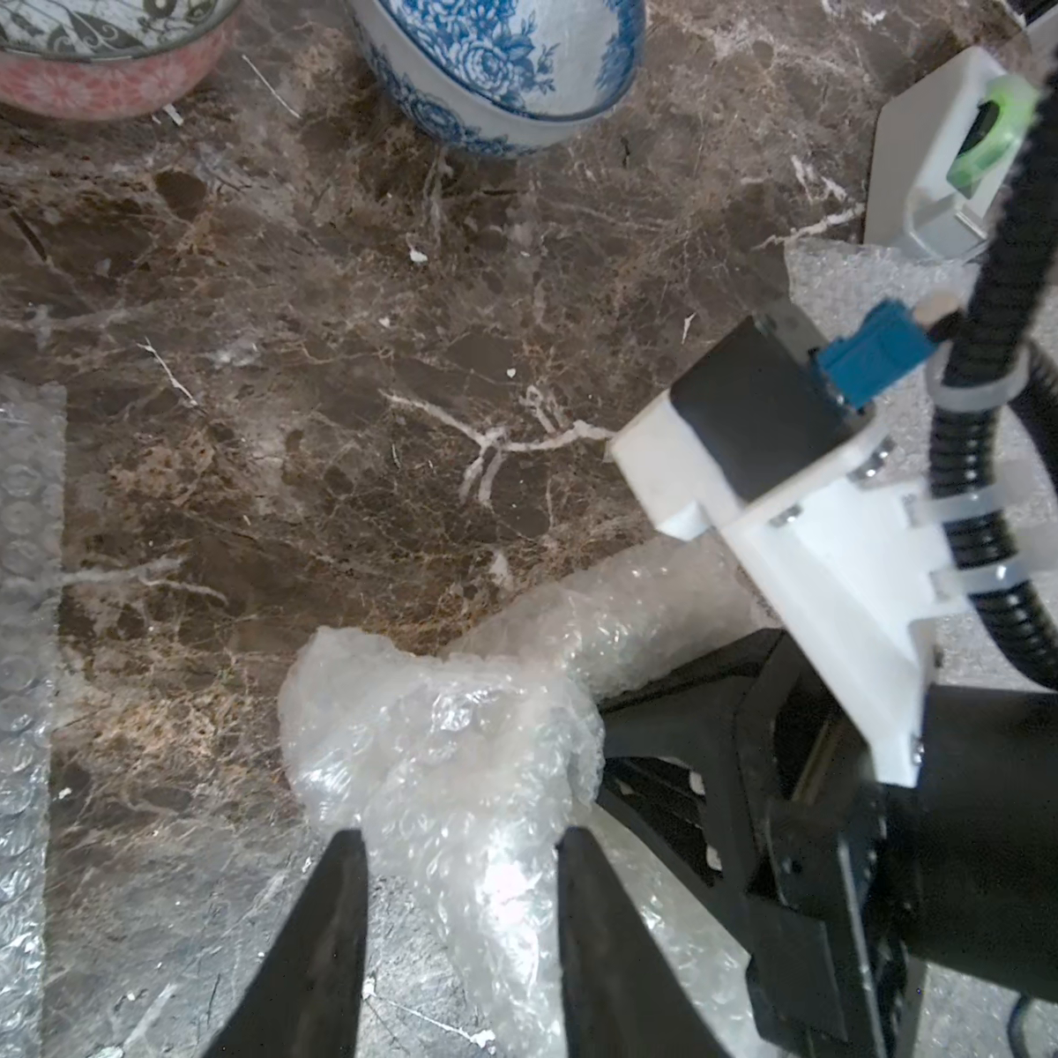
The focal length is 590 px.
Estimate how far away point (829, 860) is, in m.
0.11
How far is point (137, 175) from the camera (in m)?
0.20
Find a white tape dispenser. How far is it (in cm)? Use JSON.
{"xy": [949, 164], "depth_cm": 32.8}
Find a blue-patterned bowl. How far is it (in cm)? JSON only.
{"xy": [500, 74], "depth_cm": 25.0}
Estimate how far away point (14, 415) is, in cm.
17.5
